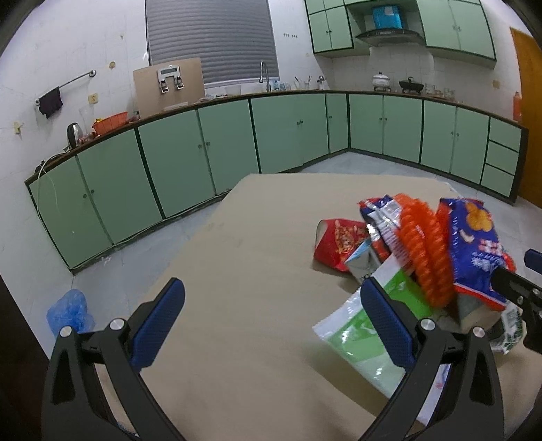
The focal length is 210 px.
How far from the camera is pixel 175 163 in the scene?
1.329m

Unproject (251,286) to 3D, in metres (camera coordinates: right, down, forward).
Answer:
(-0.024, 0.082, 0.256)

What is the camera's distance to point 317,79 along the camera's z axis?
7.929 feet

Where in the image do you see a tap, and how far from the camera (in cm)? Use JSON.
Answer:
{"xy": [268, 85], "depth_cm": 195.0}

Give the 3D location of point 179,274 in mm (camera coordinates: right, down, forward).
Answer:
(-133, 78, 286)

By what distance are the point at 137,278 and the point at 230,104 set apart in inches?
52.20

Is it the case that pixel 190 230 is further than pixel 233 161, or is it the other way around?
pixel 233 161

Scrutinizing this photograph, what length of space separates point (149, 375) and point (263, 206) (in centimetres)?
35.1

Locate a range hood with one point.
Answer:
(389, 36)

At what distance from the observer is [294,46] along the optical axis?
2030 millimetres

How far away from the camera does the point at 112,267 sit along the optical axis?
1105 millimetres

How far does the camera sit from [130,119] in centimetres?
113.0

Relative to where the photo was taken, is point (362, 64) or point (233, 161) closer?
point (233, 161)

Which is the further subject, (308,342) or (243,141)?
(243,141)

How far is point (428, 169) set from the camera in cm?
173.0

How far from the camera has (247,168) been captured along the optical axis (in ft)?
5.588

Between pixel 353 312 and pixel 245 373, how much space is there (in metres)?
0.113

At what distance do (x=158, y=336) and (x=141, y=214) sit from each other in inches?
58.63

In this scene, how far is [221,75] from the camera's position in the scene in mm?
1713
